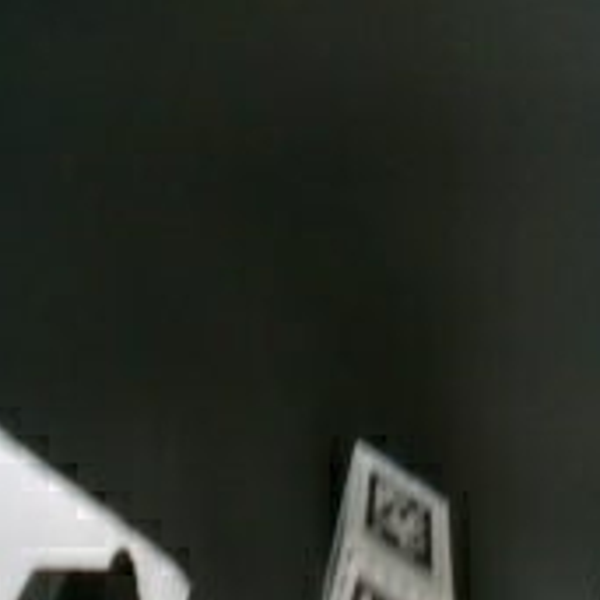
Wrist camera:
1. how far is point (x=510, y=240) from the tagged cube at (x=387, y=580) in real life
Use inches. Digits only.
2.5
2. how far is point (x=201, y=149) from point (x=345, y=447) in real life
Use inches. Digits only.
2.7
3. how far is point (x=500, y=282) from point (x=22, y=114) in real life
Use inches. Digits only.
5.8
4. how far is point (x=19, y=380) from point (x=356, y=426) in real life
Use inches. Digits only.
4.5
